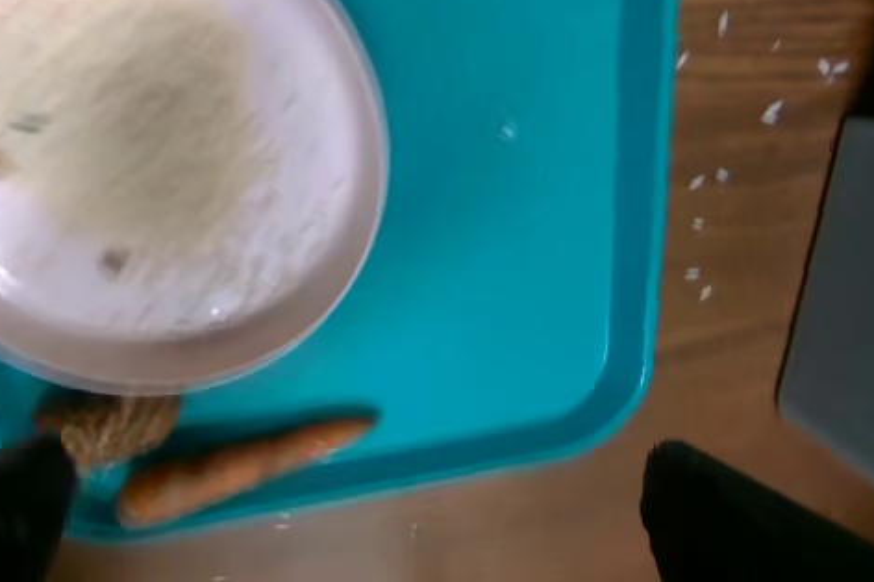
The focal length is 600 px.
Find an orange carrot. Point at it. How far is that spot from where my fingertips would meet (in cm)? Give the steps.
Where the fingertips would meet: pixel (353, 463), depth ≈ 9.5 cm
Orange carrot: pixel (174, 488), depth ≈ 27.5 cm
Forward = object depth - fingertip depth = 27.5 - 9.5 = 18.0 cm
Right of the fingertips ≈ -8.4 cm
Down from the fingertips ≈ 7.6 cm
Straight-line distance = sqrt(forward^2 + right^2 + down^2) = sqrt(18.0^2 + (-8.4)^2 + 7.6^2) = 21.3 cm
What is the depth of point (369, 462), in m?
0.305
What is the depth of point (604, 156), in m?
0.255
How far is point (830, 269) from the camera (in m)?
0.277
